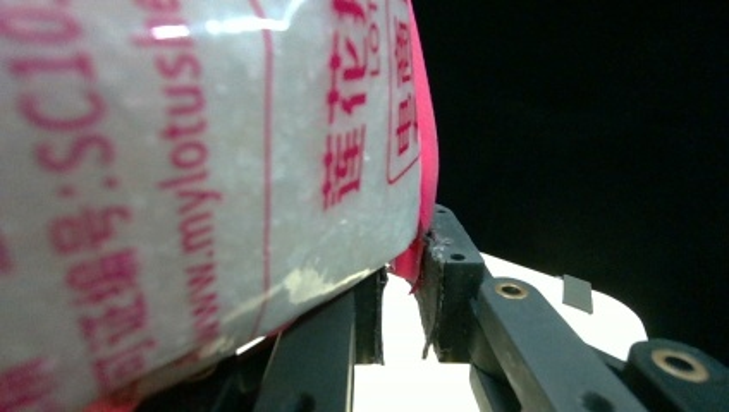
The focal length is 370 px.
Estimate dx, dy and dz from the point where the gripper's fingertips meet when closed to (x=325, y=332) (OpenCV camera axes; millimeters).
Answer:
(-16, 13, -52)

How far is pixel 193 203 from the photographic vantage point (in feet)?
0.138

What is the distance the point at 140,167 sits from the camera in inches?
1.48

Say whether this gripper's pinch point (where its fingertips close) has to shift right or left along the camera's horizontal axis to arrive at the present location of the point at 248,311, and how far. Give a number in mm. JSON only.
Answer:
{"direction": "left", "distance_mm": 26}

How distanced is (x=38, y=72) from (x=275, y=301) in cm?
3.9

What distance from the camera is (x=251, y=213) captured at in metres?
0.048

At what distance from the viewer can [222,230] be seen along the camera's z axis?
46 millimetres

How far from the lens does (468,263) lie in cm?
7.7

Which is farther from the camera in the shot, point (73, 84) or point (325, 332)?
point (325, 332)

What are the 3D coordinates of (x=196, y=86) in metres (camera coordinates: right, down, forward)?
(-0.018, -0.013, 0.039)

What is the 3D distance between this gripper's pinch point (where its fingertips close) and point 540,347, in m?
0.060

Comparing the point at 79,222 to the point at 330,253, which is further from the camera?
the point at 330,253

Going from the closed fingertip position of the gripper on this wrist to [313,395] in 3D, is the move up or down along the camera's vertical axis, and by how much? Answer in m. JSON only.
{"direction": "down", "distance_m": 0.018}

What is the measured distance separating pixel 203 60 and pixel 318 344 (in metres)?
0.043

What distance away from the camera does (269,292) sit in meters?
0.055

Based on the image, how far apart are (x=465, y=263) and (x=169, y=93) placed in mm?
61

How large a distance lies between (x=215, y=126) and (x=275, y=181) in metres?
0.011

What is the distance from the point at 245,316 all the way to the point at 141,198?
0.023 m

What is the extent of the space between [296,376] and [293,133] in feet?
0.112

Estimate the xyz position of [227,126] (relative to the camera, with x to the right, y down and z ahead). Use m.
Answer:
(-0.016, -0.009, 0.043)

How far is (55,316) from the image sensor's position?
1.43 inches

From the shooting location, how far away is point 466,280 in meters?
0.078

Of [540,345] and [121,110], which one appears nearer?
[121,110]

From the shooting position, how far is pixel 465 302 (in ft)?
0.260

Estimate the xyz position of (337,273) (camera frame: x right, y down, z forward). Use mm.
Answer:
(-5, 12, 67)
